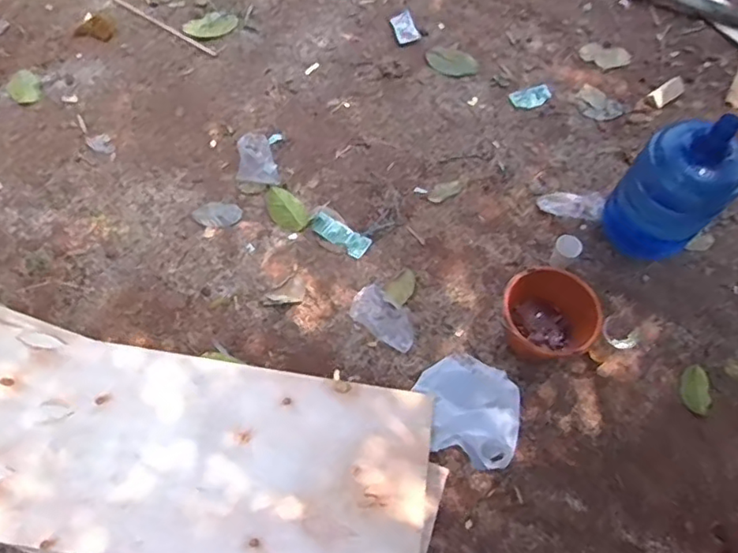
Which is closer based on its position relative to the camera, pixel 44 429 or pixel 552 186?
pixel 44 429

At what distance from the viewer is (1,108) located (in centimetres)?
182.1

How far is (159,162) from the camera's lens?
177.0cm

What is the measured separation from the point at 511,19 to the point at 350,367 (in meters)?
1.44

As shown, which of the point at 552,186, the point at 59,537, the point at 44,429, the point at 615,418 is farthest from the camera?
the point at 552,186

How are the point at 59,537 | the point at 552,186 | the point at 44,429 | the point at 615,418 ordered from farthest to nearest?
the point at 552,186
the point at 615,418
the point at 44,429
the point at 59,537

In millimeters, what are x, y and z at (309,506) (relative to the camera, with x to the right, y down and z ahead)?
(-135, 521, 1300)

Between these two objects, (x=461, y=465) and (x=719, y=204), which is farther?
(x=719, y=204)

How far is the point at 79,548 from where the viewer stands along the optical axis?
1.21 meters

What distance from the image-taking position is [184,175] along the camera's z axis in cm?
176.3

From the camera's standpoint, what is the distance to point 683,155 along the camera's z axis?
1491 mm

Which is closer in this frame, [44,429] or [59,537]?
[59,537]

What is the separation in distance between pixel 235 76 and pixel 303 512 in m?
1.38

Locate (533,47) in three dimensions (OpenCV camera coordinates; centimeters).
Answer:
(58.1, -80.6, 209.8)

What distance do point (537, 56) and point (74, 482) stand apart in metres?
1.93

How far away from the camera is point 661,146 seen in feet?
5.08

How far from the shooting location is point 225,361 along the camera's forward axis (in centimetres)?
145.1

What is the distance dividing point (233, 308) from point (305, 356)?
0.784 feet

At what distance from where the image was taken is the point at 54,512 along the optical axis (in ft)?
4.06

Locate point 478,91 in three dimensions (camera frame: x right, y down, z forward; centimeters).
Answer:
(36.8, -61.9, 198.9)

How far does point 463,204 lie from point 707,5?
135.1 centimetres

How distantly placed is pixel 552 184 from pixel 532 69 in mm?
471

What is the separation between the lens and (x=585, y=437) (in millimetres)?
1497
